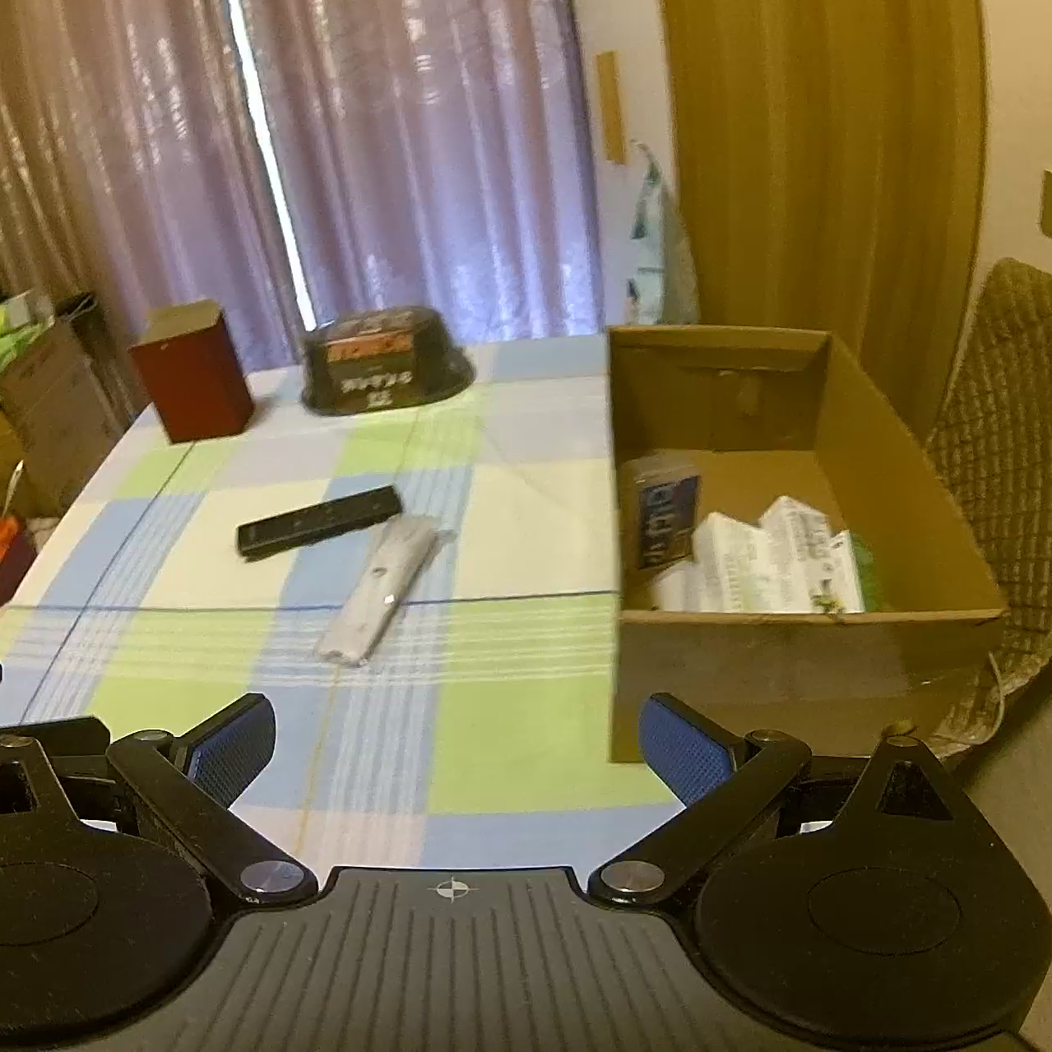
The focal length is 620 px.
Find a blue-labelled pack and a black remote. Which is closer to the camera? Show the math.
Blue-labelled pack: at (660, 509), depth ≈ 40.8 cm
Black remote: at (319, 522), depth ≈ 54.1 cm
Compare the depths: 40.8 < 54.1
Answer: blue-labelled pack
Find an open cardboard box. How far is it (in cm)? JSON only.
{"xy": [716, 674], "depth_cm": 27.2}
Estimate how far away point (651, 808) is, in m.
0.317
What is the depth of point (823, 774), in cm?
7.7
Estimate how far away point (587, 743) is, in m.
0.358
